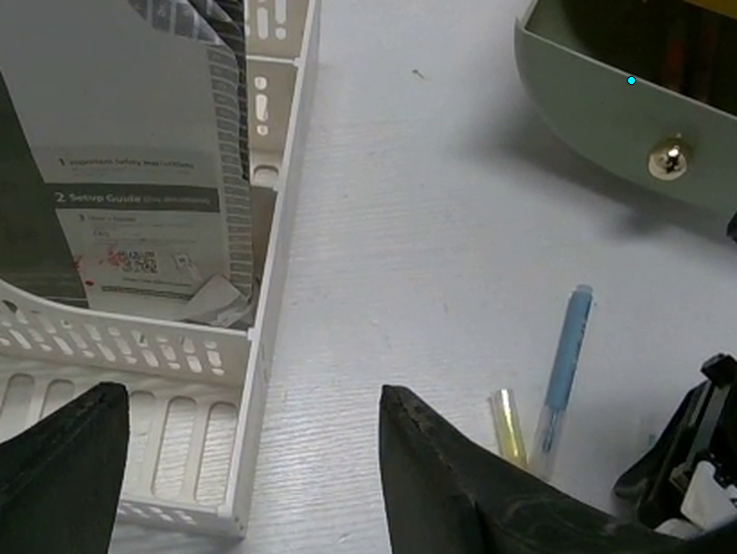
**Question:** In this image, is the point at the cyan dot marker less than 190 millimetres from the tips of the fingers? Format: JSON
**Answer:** {"estimate": false}

